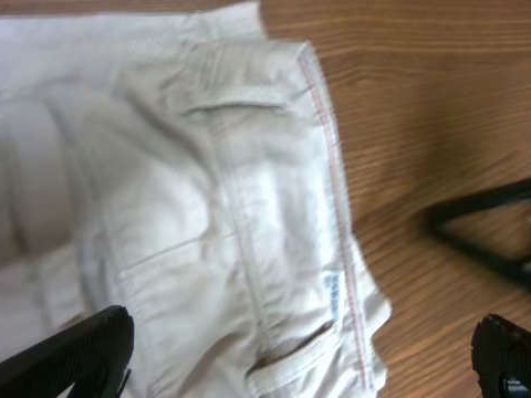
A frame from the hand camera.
### sideways offset the beige shorts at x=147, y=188 vs gripper
Measure in inches. Round it.
Left by 3 in

### how far do I still have to push forward to be even with the beige shorts
Measure in inches. Round it.
4 in

